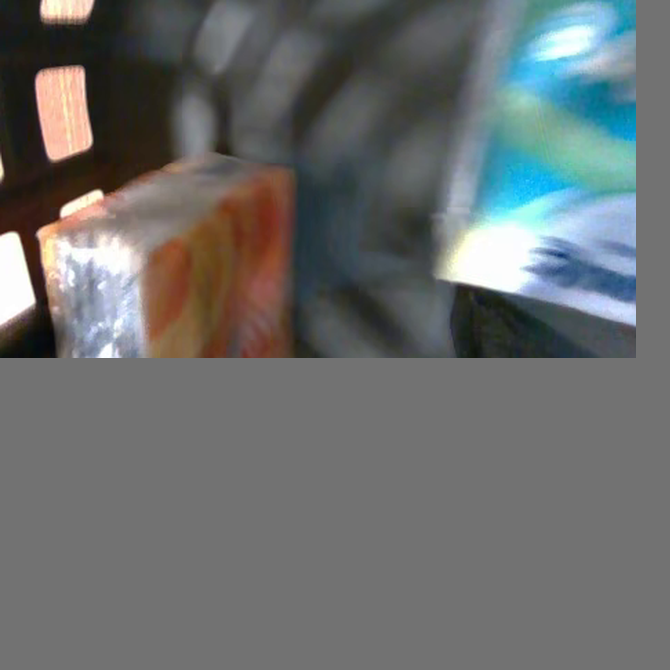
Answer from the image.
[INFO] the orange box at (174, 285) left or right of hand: Left.
